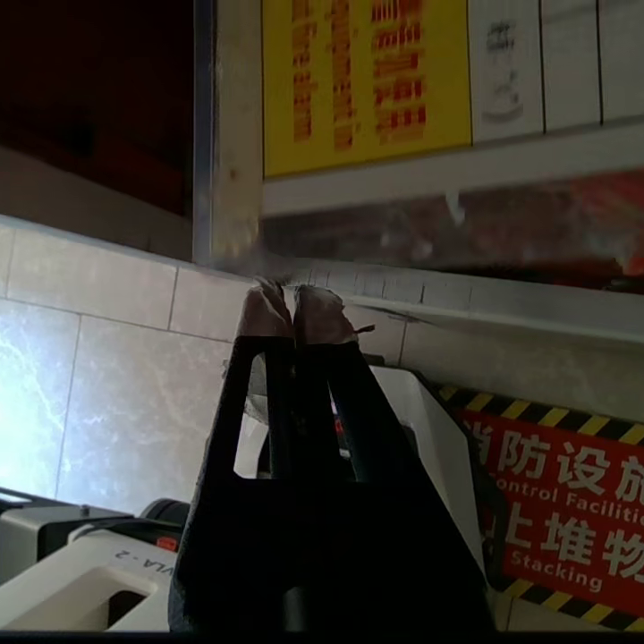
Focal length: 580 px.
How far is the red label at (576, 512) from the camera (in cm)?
114.5
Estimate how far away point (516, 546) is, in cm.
115.1
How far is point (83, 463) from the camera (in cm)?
173.9
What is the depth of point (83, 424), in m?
1.74
